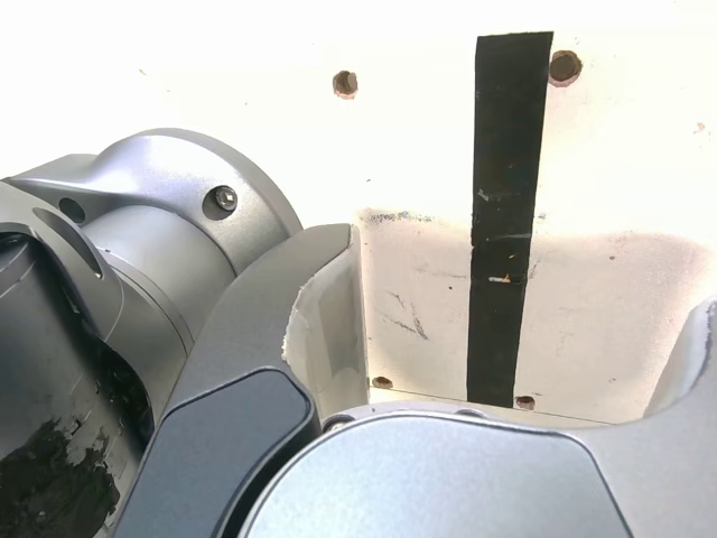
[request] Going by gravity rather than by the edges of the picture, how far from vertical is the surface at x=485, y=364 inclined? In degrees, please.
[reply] About 90°.
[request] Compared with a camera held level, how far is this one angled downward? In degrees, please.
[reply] About 53°.
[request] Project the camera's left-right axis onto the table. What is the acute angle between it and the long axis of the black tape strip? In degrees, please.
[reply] About 84°.
